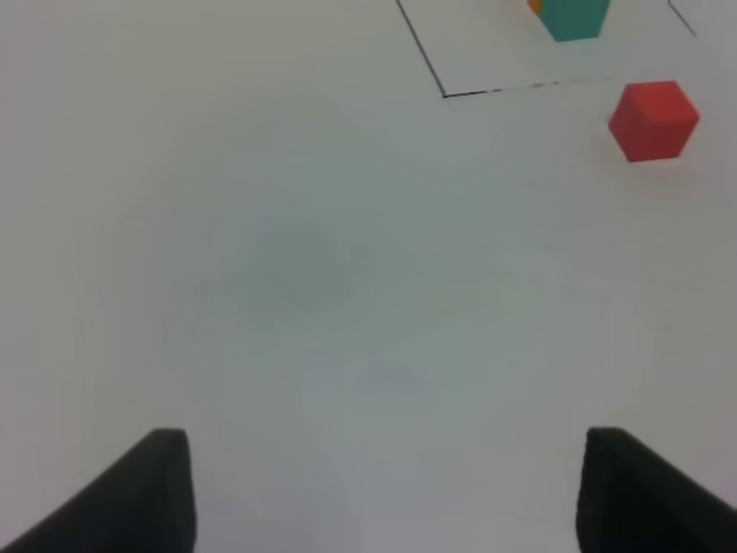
Q: Estimate how far from the lens the red block is.
A: Around 46.9 cm
Q: Sideways adjustment for the red block?
A: Right 18.4 cm
